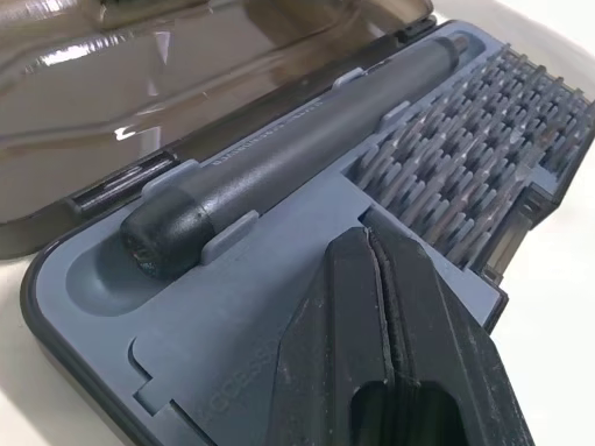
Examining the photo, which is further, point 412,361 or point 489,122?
point 489,122

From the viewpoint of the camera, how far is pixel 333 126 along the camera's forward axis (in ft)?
0.368

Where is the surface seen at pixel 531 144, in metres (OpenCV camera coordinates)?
(0.069, -0.023, 0.131)

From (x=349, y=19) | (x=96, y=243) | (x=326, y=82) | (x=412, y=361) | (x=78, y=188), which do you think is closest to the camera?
(x=412, y=361)

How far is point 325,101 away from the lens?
11.7cm

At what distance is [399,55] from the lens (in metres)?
0.141

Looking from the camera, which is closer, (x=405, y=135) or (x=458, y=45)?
(x=405, y=135)

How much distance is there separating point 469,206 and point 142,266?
7.7 centimetres

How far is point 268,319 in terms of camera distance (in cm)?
8.8

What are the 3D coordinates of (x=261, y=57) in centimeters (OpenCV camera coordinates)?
(-1.2, -5.7, 15.8)

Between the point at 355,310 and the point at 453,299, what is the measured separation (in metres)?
0.016

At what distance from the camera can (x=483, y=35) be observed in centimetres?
16.6

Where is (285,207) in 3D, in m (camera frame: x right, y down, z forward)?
(-0.003, -0.003, 0.105)

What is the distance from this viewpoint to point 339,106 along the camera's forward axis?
0.116 meters

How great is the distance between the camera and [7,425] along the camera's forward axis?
0.084 m

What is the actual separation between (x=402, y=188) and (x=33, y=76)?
10.5 cm

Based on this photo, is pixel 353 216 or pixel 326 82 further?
pixel 326 82

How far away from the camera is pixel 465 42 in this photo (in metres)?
0.162

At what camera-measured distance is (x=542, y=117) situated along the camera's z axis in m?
0.140

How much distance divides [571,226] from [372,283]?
0.393 ft

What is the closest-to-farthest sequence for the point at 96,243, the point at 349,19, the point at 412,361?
the point at 412,361
the point at 96,243
the point at 349,19

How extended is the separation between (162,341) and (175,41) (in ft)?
0.353
